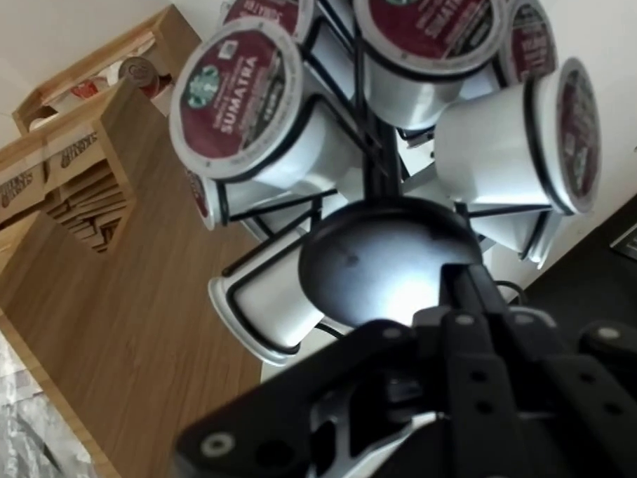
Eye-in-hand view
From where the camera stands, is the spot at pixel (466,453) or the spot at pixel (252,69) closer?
It's the spot at pixel (466,453).
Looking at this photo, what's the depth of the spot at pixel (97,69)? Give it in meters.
Looks like 0.477 meters.
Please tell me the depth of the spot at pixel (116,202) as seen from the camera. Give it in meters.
Maybe 0.372 meters.
